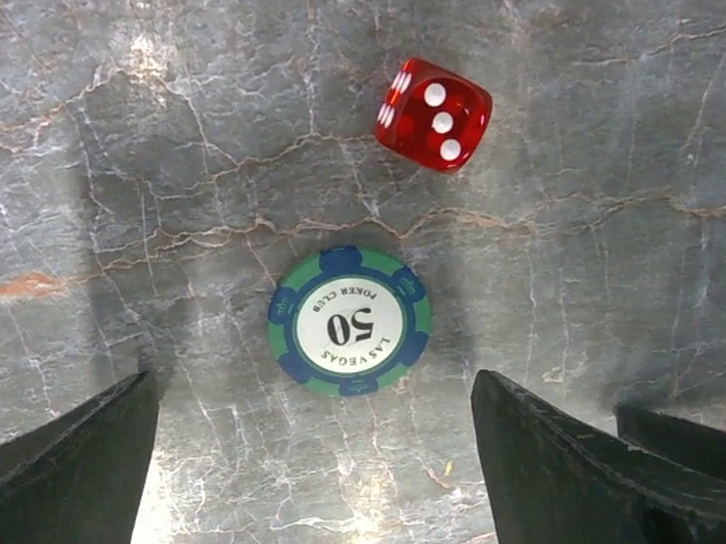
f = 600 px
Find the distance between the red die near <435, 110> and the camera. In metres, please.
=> 0.110 m
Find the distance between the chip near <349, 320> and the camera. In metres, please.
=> 0.144 m
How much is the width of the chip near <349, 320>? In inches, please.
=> 1.6 in
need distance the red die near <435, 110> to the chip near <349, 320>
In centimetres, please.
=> 5.4 cm
